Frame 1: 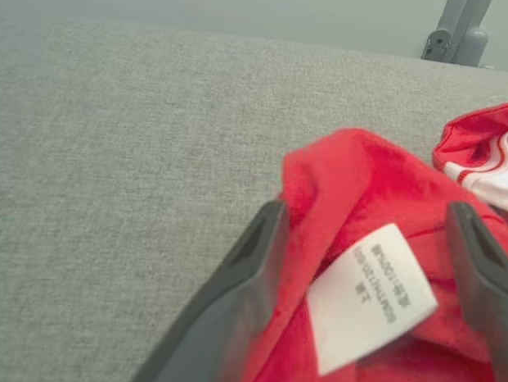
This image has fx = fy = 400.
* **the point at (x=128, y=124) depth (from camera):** 19.9 cm
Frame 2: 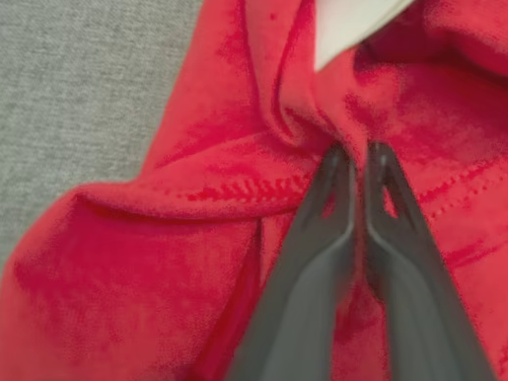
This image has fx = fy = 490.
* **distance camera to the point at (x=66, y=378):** 10.5 cm
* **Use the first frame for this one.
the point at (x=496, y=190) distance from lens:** 13.4 cm
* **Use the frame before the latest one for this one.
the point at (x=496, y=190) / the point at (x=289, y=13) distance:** 48.0 cm
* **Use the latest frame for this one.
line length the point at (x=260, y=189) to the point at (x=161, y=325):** 3.5 cm
